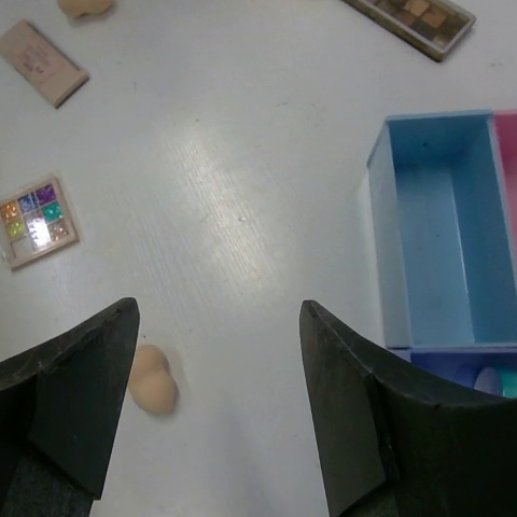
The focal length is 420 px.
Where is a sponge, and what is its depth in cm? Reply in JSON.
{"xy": [150, 380], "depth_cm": 32.7}
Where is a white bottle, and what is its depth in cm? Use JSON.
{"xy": [507, 380], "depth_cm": 28.8}
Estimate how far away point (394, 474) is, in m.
0.064
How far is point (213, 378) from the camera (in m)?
0.352
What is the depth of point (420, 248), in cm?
35.5
